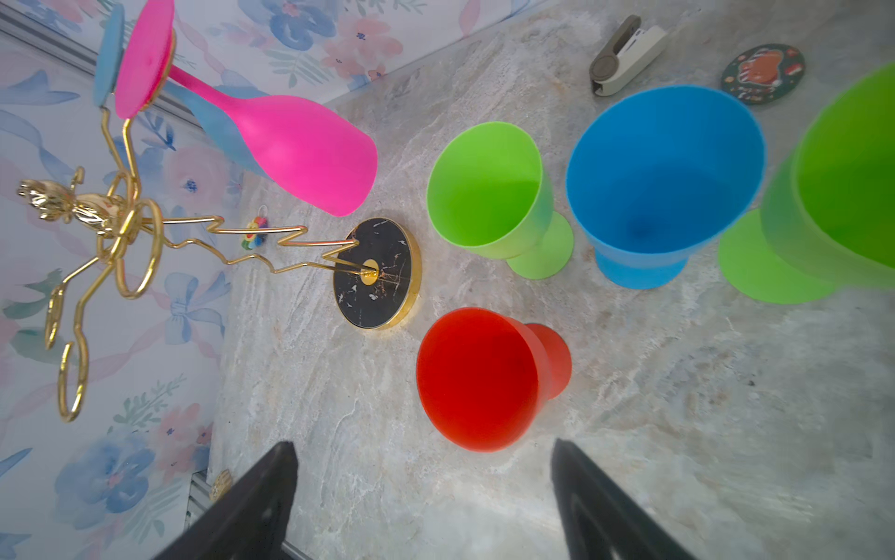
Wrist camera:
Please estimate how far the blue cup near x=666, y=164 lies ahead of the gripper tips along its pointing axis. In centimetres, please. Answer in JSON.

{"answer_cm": 14.9}

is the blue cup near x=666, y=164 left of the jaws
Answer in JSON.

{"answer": false}

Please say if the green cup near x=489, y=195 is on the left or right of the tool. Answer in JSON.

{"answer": "right"}

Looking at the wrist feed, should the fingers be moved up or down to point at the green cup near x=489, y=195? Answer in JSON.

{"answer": "up"}

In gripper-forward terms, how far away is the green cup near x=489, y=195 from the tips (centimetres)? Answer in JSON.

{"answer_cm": 20.8}

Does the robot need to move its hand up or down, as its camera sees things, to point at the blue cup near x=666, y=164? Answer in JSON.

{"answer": "up"}

